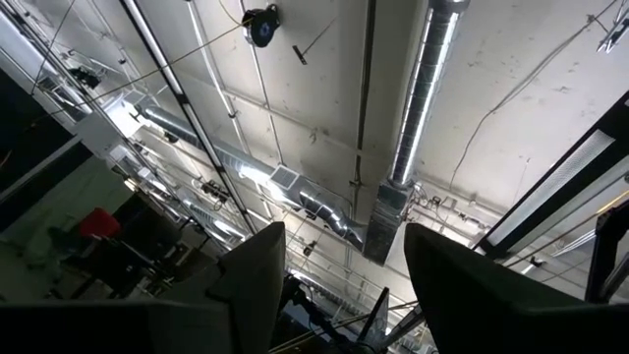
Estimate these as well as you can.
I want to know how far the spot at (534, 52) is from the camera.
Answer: 1.62 metres
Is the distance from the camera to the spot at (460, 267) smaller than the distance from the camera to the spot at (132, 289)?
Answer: yes
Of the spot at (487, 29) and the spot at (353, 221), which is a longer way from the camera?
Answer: the spot at (353, 221)
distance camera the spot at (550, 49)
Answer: 1.57 metres
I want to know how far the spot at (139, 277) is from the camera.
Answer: 4.07 metres
